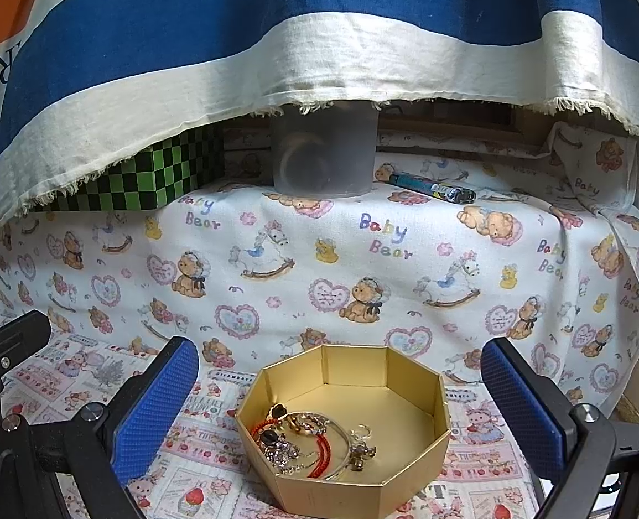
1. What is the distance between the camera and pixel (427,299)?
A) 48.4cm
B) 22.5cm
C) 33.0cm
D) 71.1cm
B
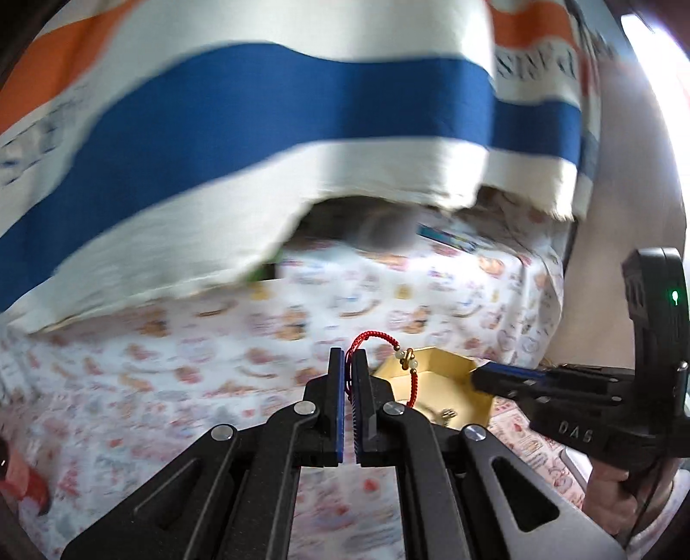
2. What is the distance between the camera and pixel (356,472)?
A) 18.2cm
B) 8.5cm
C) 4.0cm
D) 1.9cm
A
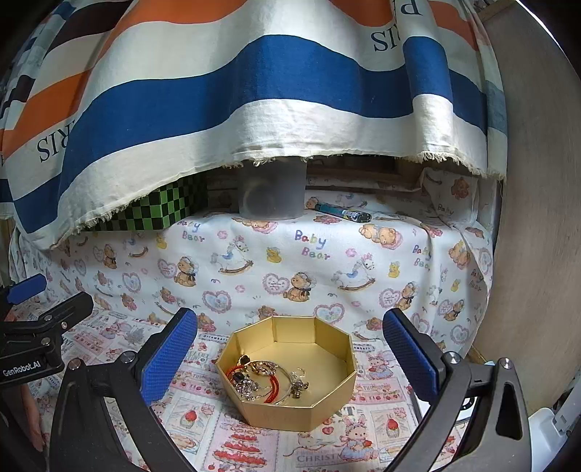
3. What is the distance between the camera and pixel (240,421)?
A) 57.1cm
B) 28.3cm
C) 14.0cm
C
